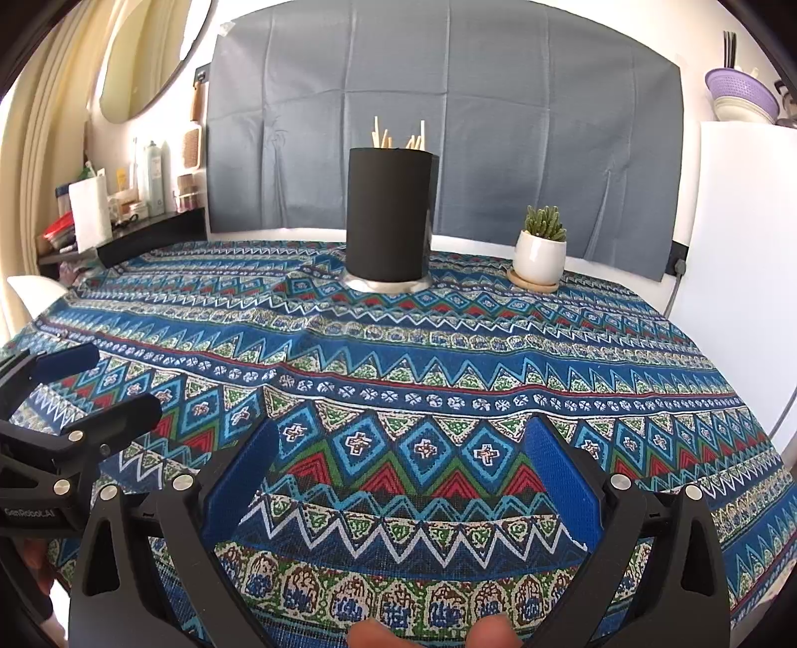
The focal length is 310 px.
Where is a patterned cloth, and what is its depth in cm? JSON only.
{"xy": [402, 505], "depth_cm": 13.0}
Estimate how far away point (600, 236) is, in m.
0.555
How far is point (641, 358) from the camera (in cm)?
26.0
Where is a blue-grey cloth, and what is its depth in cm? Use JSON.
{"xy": [541, 106], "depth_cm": 44.6}
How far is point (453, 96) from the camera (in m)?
0.468
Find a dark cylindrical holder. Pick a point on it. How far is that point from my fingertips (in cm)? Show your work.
Where the fingertips would meet: at (401, 416), depth ≈ 12.9 cm
Dark cylindrical holder: at (391, 183), depth ≈ 29.8 cm
Forward = object depth − fingertip depth = 29.8 − 12.9 = 16.9 cm
Right of the fingertips ≈ -0.8 cm
Down from the fingertips ≈ -19.4 cm
Distance = √(forward² + right² + down²) = √(16.9² + (-0.8)² + (-19.4)²) = 25.7 cm
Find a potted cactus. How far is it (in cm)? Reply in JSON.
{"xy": [541, 250], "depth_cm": 38.0}
